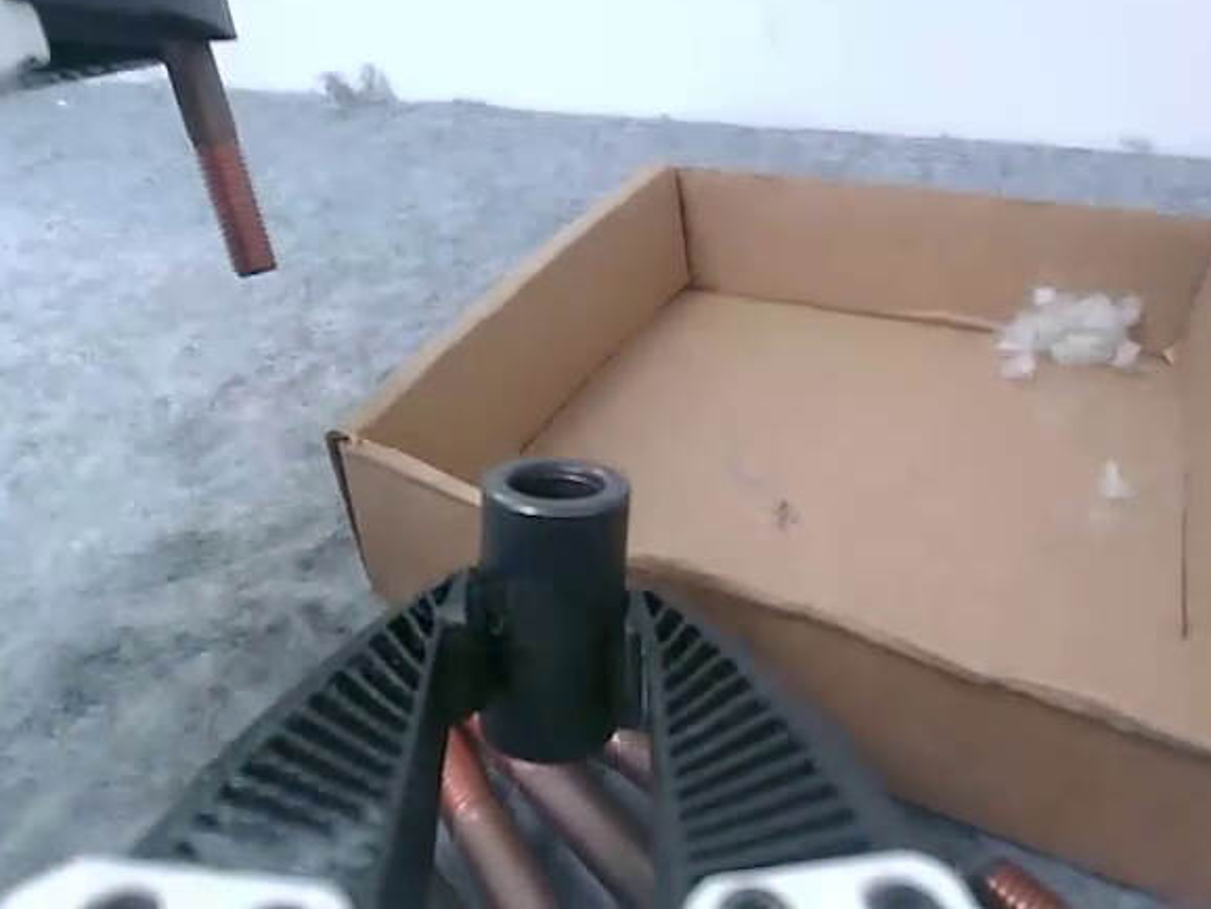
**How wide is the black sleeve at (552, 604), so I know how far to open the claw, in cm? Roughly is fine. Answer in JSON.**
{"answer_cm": 2}

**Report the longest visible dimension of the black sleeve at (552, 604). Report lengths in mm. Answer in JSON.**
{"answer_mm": 37}

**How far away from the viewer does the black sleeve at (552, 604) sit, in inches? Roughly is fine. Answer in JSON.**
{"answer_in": 4}

